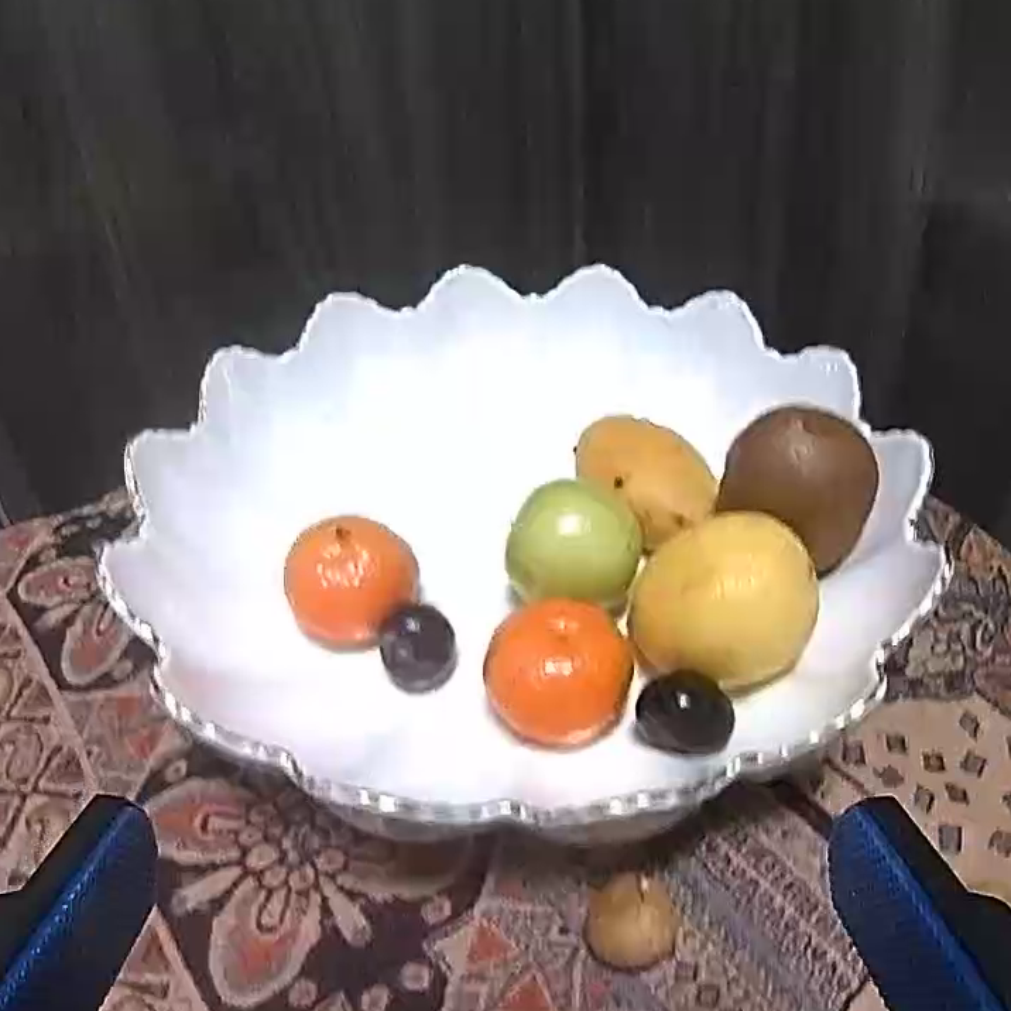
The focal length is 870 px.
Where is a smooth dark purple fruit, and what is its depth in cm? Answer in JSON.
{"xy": [413, 638], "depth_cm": 28.2}
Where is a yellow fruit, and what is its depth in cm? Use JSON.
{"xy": [726, 600], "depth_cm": 25.1}
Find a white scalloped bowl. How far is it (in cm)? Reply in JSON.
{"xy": [428, 415], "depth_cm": 37.9}
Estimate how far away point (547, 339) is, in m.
0.388
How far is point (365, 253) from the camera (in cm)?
51.2
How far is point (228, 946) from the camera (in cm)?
23.2
